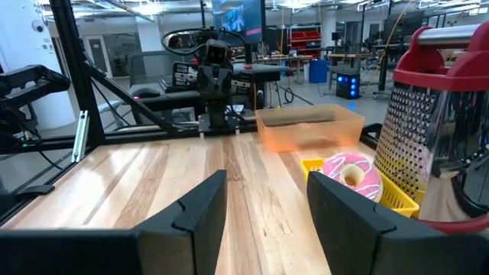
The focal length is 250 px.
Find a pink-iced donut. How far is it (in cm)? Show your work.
Position in the image: (348, 168)
Edge pixels: (330, 158), (382, 186)
Size in the image = sqrt((382 - 330)^2 + (186 - 158)^2) = 59 px
True size ≈ 7.5 cm
Depth = focal length * true size / size in the image = 250 * 7.5 / 59 = 31.8 cm
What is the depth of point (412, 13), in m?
4.287
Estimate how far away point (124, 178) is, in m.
0.532
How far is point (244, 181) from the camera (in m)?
0.496
